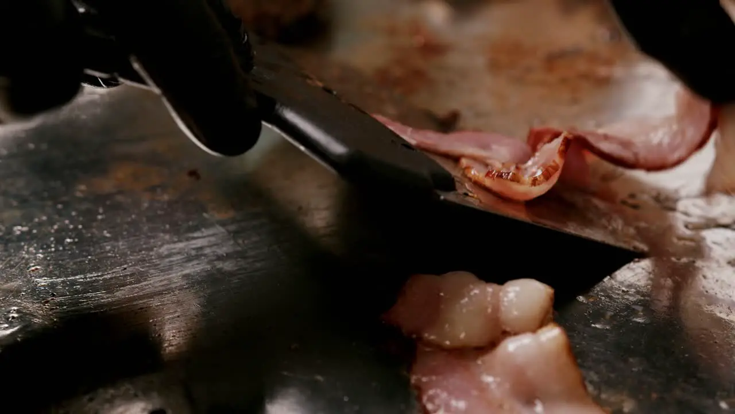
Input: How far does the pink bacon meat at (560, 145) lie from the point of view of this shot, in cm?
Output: 29.1 centimetres.
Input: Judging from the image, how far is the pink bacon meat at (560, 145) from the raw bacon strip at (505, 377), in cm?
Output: 8.8 centimetres.
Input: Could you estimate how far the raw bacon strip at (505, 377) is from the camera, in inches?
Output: 9.5 inches.
